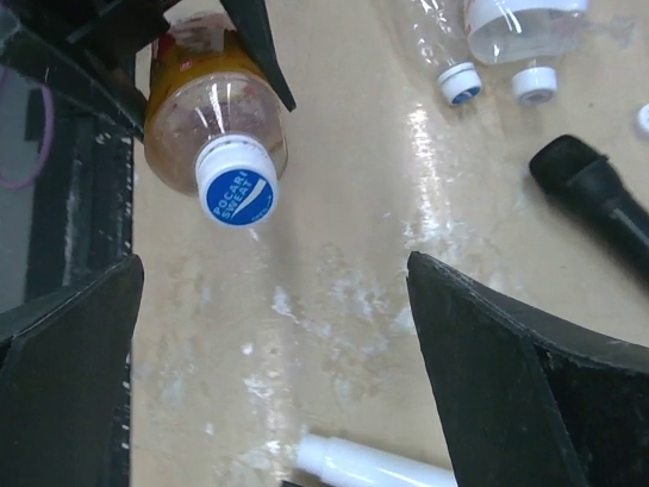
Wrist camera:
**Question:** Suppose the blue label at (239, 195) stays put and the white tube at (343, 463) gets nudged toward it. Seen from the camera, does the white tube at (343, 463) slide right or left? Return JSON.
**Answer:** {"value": "left"}

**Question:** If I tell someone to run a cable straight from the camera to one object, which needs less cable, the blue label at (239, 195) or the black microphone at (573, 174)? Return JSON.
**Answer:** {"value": "the blue label"}

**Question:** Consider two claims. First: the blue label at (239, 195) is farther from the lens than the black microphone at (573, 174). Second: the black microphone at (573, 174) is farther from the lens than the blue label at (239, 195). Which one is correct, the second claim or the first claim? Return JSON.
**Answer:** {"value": "the second claim"}

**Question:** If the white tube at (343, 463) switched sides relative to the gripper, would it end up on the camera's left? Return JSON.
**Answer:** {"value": "yes"}

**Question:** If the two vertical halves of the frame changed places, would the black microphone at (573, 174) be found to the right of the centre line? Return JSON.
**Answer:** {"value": "no"}

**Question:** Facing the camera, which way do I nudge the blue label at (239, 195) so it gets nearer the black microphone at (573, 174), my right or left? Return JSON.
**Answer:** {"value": "left"}

